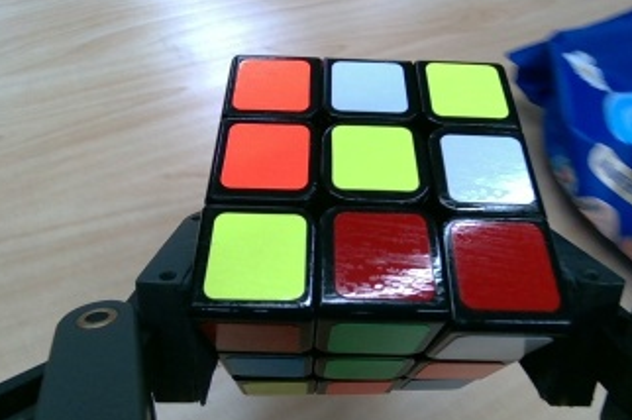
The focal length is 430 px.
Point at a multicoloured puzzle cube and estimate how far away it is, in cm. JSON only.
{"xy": [377, 273], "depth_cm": 6.9}
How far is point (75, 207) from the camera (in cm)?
18.5
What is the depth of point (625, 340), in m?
0.068
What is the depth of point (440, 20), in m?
0.276
